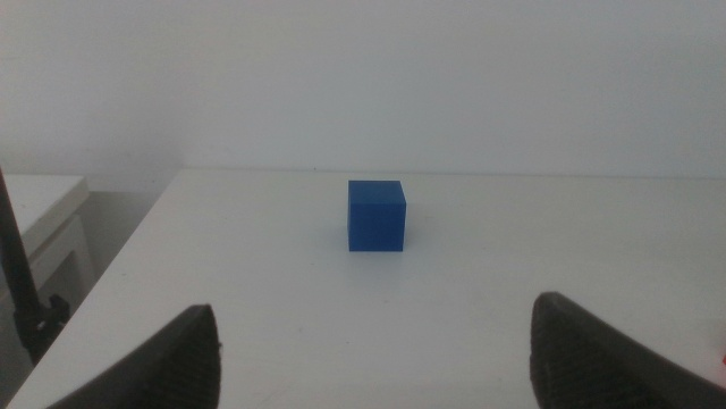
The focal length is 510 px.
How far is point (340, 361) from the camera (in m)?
0.360
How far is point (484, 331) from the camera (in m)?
0.392
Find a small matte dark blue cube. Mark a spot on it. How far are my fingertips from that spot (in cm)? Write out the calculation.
Where the fingertips would meet: at (379, 338), depth ≈ 11.9 cm
Small matte dark blue cube: at (377, 200), depth ≈ 47.2 cm
Ahead = object depth - fingertip depth = 47.2 - 11.9 = 35.3 cm
Right of the fingertips ≈ 1.0 cm
Down from the fingertips ≈ -3.5 cm
Total distance = sqrt(ahead^2 + right^2 + down^2) = sqrt(35.3^2 + 1.0^2 + (-3.5)^2) = 35.5 cm
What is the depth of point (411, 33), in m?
0.577
